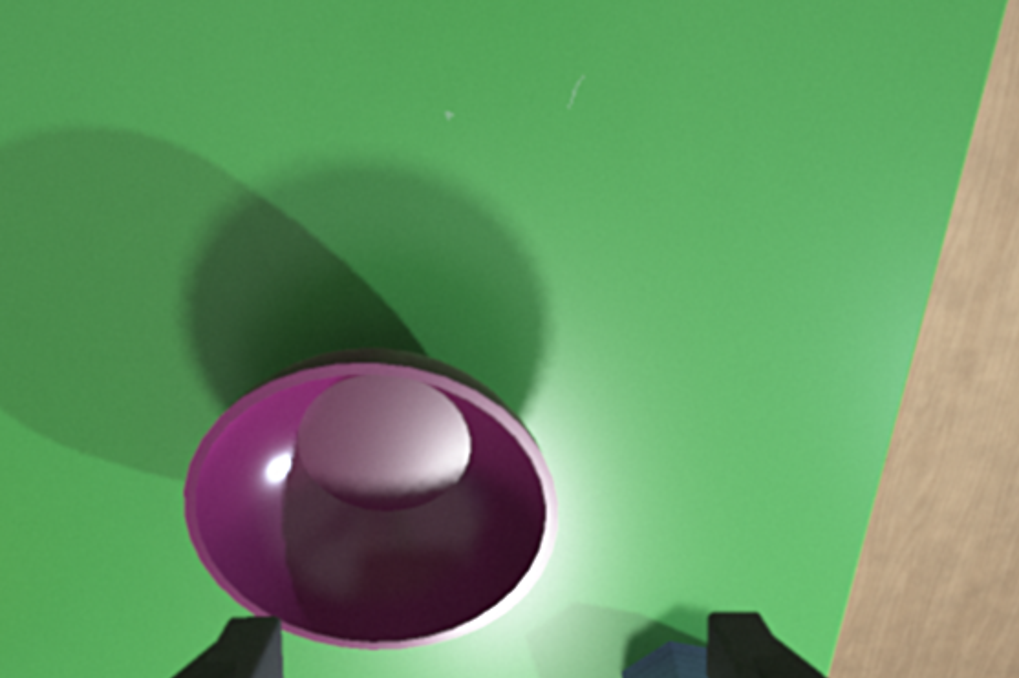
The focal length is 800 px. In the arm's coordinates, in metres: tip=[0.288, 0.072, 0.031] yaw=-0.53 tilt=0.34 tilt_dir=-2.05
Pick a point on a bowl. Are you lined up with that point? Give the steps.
Bowl: pixel (372, 501)
Where the gripper would land: (482, 311)
Gap right in the image ≈ -0.034 m
Gap up in the image ≈ -0.063 m
Image right, in the arm's axes = (cos(yaw), sin(yaw)) = (cos(-0.53), sin(-0.53)) = (0.863, -0.506)
Image up, in the arm's axes = (-sin(yaw), cos(yaw)) = (0.506, 0.863)
Move = gap right × image right + gap up × image up = -0.034 × (0.863, -0.506) + (-0.063) × (0.506, 0.863) = (-0.061, -0.037) m
Goal = tip + move = (0.288, 0.072) + (-0.061, -0.037) = (0.227, 0.035) m
Distance to move = √((-0.061)² + (-0.037)²) = 0.071 m
Lined up (within 0.02 m)? 0.071 ≥ 0.02, so no
